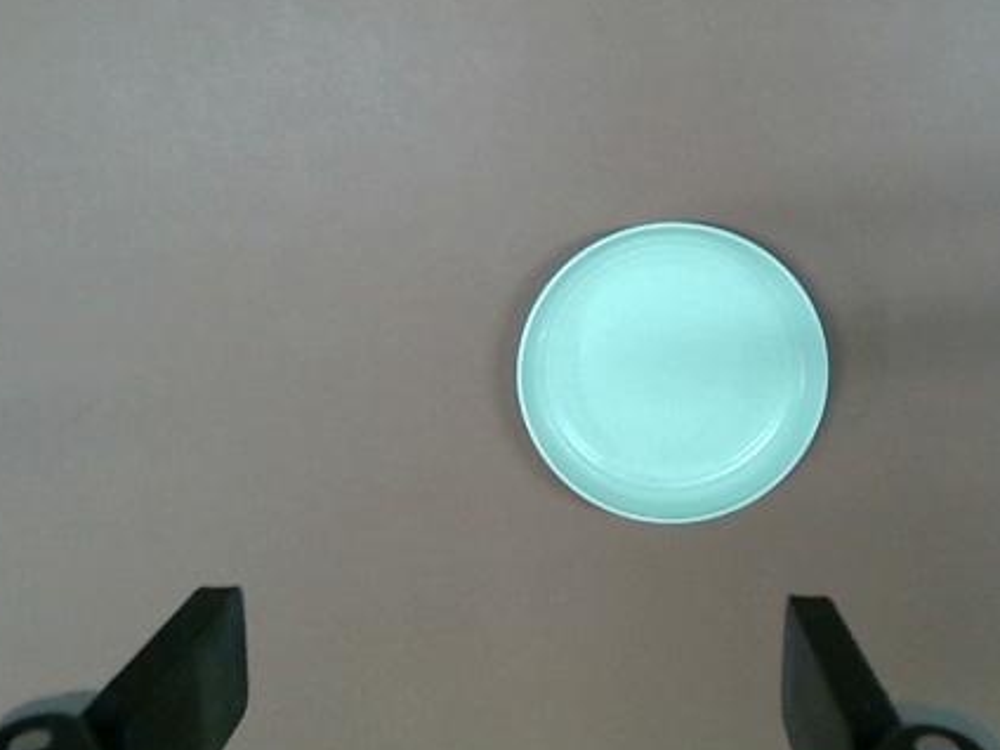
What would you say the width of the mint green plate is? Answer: 7.9 inches
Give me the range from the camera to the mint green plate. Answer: 24.0 inches
